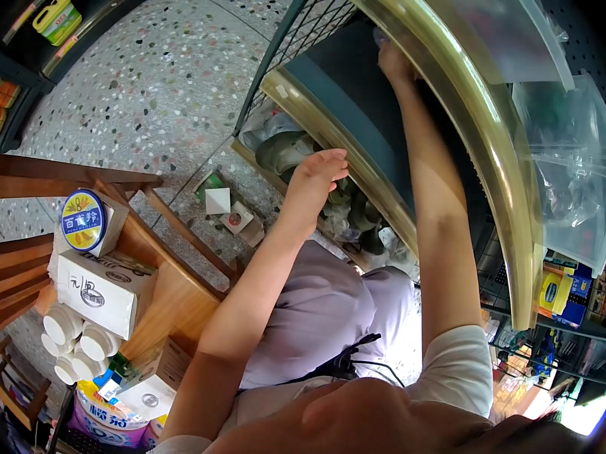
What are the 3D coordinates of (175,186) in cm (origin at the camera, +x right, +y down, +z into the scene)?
(-39.5, -12.9, 63.8)

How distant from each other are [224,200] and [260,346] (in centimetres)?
37.3

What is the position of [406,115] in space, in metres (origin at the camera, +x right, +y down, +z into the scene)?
(0.155, -0.167, 0.293)

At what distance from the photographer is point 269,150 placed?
1.603ft

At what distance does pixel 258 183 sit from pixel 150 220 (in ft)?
1.229

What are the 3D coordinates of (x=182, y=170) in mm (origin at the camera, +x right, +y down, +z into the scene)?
(-371, -176, 636)

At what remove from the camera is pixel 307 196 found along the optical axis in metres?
0.264

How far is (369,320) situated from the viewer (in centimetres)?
33.8

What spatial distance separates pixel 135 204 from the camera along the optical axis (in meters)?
0.597

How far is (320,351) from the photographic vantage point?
1.101 ft

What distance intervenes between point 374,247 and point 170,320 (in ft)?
1.725

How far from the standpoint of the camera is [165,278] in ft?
0.955

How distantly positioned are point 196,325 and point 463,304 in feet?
1.201

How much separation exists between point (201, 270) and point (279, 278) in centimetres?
52.0

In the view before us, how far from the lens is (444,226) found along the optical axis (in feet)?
0.818

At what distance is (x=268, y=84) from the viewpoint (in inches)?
11.18

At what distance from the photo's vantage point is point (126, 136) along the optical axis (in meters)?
0.548
